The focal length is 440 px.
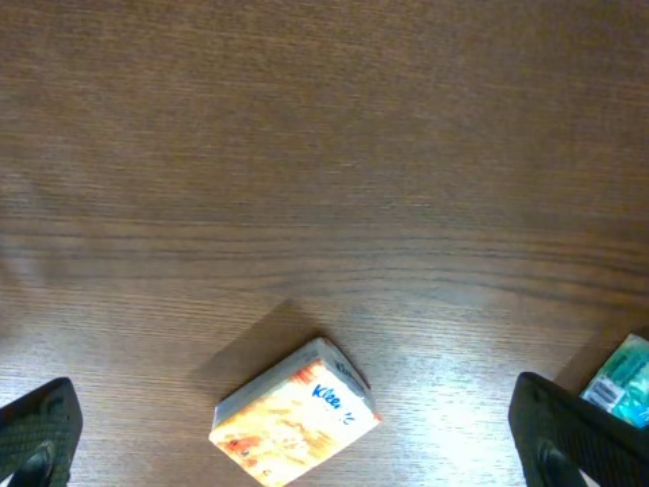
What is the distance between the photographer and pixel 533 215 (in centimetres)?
22.0

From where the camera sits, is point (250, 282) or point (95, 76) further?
point (250, 282)

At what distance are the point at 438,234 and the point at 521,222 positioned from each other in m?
0.04

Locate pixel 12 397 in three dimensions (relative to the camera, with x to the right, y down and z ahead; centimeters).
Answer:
(-17.0, 8.4, 22.7)

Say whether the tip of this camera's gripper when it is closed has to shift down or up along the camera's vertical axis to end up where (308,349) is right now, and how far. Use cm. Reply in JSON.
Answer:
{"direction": "down", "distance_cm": 2.0}

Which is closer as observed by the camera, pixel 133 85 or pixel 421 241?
pixel 133 85

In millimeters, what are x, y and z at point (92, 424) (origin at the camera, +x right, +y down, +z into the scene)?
(-131, 102, 238)

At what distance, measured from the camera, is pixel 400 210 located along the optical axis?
0.21m

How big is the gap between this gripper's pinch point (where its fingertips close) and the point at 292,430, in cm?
14.0

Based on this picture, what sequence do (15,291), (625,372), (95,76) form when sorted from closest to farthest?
(95,76)
(15,291)
(625,372)

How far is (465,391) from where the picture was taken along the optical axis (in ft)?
0.83

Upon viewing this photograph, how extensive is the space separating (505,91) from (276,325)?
0.505 ft

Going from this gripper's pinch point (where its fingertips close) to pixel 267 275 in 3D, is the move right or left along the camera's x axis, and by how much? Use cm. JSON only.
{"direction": "left", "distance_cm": 2.2}

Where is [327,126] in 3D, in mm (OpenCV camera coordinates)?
(1, -52, 195)

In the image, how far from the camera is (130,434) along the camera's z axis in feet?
0.80

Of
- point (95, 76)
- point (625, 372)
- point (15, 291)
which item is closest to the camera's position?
point (95, 76)

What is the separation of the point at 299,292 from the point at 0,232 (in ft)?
0.47

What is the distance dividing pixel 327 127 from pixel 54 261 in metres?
0.14

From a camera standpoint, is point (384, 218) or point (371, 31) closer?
point (371, 31)

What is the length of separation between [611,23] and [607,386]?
182 mm

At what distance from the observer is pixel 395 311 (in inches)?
9.10

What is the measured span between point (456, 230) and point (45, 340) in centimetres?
21.6

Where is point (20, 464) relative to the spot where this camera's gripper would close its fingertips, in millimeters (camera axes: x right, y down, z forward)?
(-46, 5, -22)

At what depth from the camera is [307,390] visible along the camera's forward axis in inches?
8.36

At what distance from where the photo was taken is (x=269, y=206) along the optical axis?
20.5 centimetres

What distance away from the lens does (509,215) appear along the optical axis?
21.8cm

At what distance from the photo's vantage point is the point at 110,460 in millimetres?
249
